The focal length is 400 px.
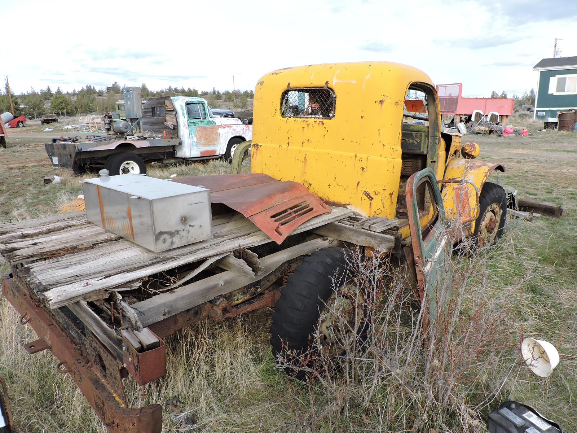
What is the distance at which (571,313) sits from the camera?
3363 mm

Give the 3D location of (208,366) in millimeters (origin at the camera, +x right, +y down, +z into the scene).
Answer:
(-569, 1069, 2816)

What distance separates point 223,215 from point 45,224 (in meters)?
1.29

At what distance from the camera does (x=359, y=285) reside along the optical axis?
9.14 ft

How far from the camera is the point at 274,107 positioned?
385 centimetres

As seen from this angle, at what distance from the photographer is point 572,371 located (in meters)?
2.75

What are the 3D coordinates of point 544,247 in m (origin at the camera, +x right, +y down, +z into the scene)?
(3.09, 0.38, 4.78)

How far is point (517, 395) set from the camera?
249cm

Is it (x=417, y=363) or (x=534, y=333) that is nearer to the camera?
(x=417, y=363)

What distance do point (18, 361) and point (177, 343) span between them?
3.75 feet

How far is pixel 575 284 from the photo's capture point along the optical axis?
3910mm

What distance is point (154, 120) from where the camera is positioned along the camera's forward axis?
34.6ft

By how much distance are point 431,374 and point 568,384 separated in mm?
1095

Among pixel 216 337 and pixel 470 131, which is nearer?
pixel 216 337

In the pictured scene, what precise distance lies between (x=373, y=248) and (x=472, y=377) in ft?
3.35

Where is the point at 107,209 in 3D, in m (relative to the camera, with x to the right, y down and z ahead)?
(-1.20, -0.05, 2.63)

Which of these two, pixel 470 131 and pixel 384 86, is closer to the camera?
pixel 384 86

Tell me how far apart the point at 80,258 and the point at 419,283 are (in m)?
2.01

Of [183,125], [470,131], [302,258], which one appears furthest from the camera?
[470,131]

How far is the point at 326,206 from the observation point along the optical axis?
3.21 m

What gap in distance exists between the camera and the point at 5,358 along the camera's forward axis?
2.95 meters

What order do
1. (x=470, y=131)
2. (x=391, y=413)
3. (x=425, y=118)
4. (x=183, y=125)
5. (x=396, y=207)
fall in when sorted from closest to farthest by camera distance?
(x=391, y=413) → (x=396, y=207) → (x=425, y=118) → (x=183, y=125) → (x=470, y=131)

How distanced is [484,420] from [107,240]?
2569 mm
